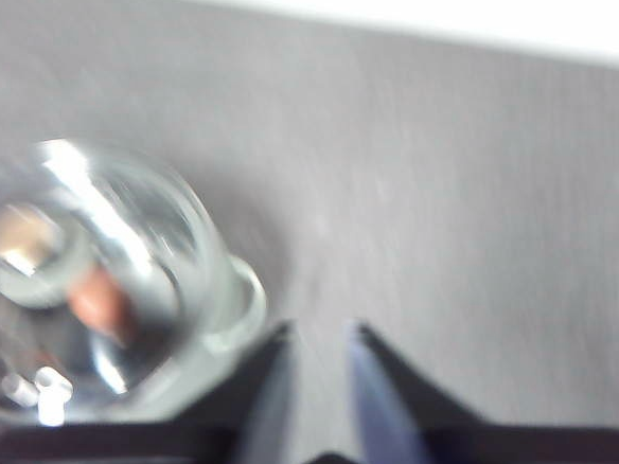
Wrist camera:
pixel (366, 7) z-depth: 0.677 m
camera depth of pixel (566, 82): 0.622 m
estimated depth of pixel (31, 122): 0.616 m
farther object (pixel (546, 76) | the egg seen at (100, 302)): pixel (546, 76)
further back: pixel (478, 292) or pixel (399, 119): pixel (399, 119)
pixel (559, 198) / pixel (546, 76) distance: 0.186 m
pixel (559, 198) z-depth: 0.546 m
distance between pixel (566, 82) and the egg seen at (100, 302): 0.612 m
